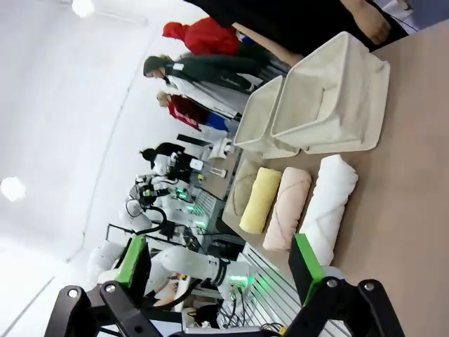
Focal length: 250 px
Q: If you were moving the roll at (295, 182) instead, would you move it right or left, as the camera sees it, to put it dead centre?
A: Left
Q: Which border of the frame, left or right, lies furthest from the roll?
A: Left
